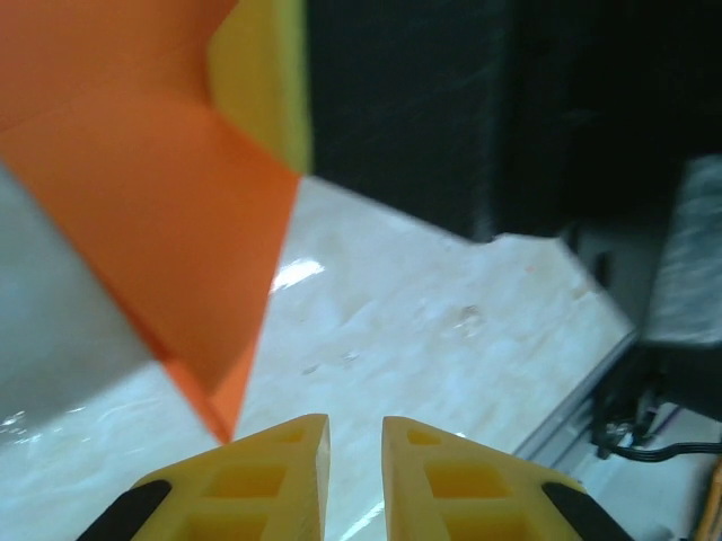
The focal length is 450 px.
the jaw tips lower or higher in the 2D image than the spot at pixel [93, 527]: higher
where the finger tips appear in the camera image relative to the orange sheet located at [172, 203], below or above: below
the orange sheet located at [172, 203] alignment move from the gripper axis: 4.3 cm left, then 4.2 cm up
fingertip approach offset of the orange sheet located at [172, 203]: 3.0 cm
